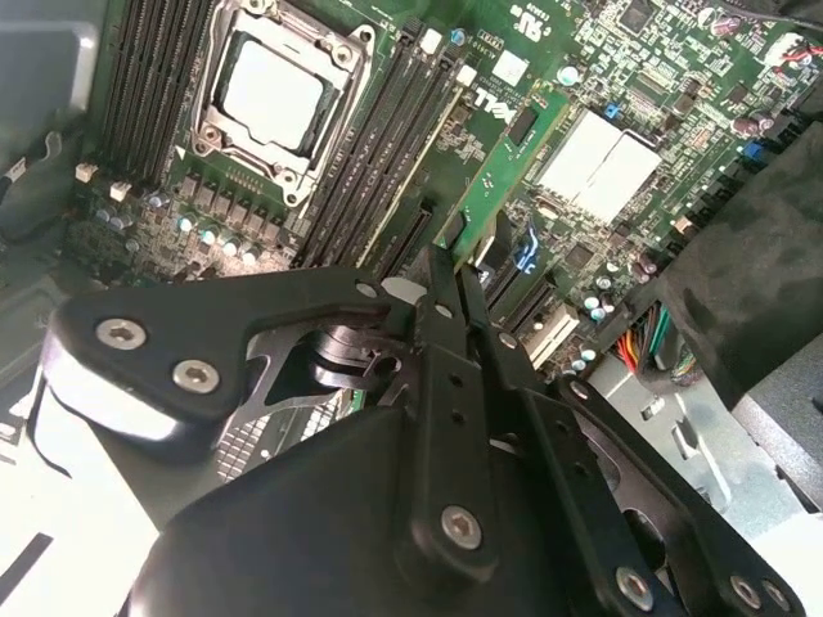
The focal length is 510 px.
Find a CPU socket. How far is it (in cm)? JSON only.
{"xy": [284, 82], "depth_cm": 24.9}
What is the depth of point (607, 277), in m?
0.29
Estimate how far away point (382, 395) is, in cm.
11.4
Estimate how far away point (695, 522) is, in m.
0.09
